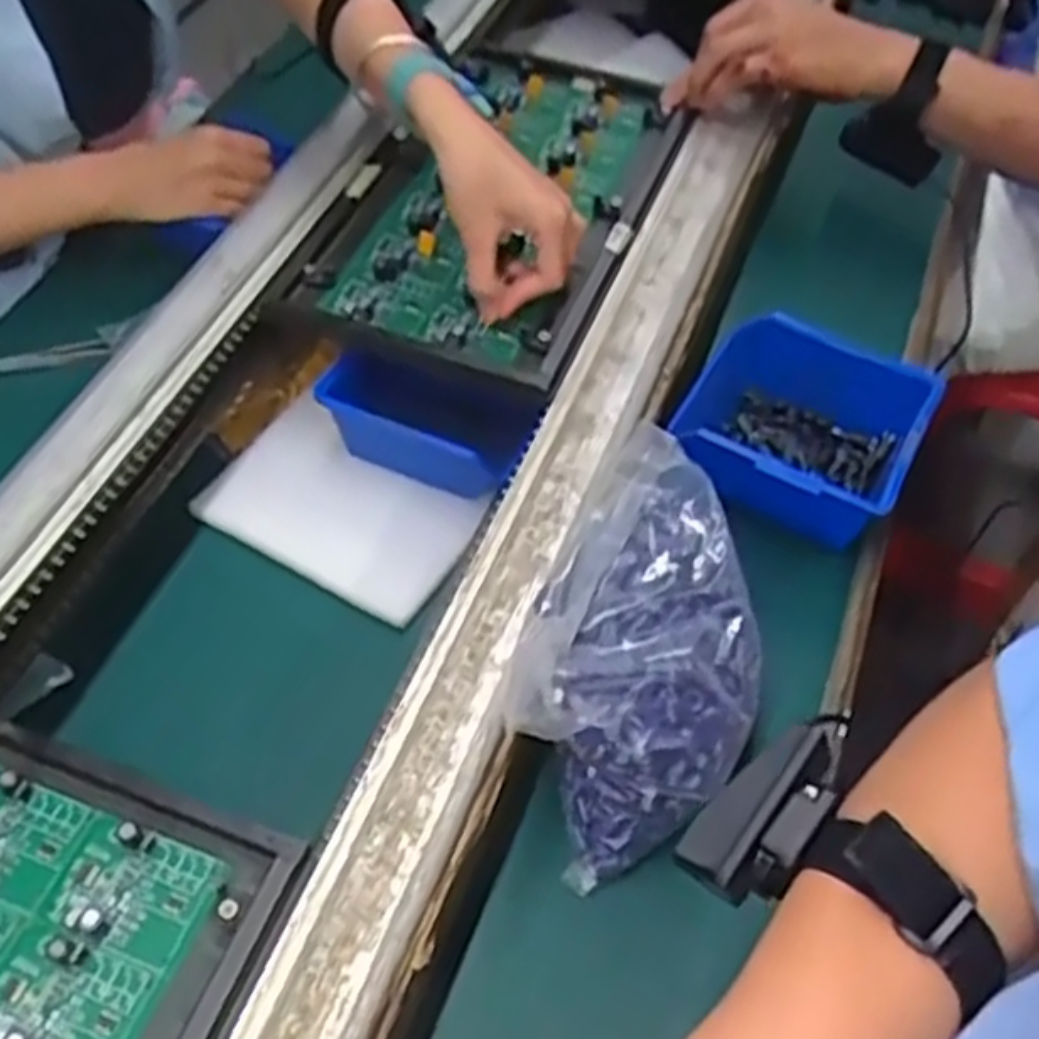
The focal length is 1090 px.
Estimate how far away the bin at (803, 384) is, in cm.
63.2
